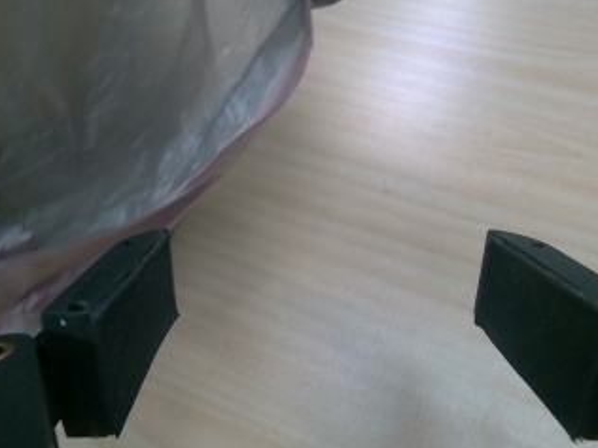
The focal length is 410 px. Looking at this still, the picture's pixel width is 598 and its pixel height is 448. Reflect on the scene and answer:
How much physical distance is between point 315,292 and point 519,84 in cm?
15.8

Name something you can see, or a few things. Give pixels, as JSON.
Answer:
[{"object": "bag", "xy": [76, 129]}]

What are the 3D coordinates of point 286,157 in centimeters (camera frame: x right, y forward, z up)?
(-0.6, 19.5, 3.1)

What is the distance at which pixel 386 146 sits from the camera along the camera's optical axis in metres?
0.20

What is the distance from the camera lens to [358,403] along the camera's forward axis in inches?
5.47

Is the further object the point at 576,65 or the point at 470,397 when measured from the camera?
the point at 576,65

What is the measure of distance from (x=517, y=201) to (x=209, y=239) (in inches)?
5.24

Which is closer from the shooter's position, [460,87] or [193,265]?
[193,265]

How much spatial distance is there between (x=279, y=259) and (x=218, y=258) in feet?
0.08

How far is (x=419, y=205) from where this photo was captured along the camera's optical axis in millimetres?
179

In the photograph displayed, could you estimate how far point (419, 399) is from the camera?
0.14 metres

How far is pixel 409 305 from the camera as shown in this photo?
0.16 metres

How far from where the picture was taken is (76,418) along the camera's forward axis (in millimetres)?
64

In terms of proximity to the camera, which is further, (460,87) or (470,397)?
(460,87)

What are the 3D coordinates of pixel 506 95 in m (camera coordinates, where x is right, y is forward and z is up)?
(0.106, 0.213, 0.066)

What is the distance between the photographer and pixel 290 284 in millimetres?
162

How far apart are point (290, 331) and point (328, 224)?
1.91 inches

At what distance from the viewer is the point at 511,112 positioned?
0.677 ft
